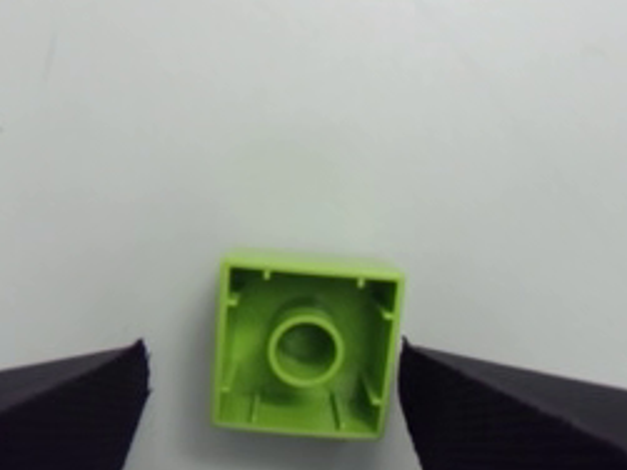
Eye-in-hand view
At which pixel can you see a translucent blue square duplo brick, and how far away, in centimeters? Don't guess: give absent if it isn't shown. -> absent
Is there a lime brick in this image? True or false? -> True
